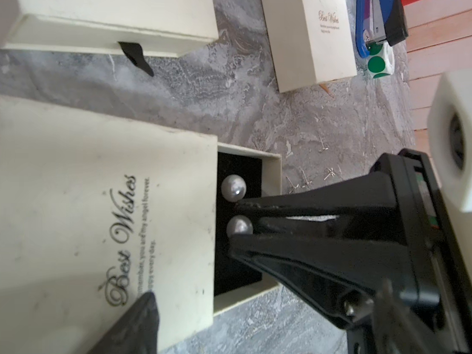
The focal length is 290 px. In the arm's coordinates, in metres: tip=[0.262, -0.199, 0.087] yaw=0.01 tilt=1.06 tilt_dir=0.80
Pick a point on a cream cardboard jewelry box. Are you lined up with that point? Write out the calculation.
Cream cardboard jewelry box: pixel (63, 229)
Going straight down, the gripper lands at: (199, 281)
Error right in the picture: about -0.050 m
Error up in the picture: about 0.022 m
Picture right, in the arm's axes = (cos(yaw), sin(yaw)) = (cos(0.01), sin(0.01)) = (1.000, 0.010)
Picture up, in the arm's axes = (-sin(yaw), cos(yaw)) = (-0.010, 1.000)
Move = error right * picture right + error up * picture up = -0.050 * (1.000, 0.010) + 0.022 * (-0.010, 1.000) = (-0.050, 0.021) m
Target = tip + move = (0.262, -0.199) + (-0.050, 0.021) = (0.212, -0.178) m
Distance to move = sqrt((-0.050)^2 + 0.021^2) = 0.054 m
Lined up (within 0.02 m)? 0.054 >= 0.02, so no
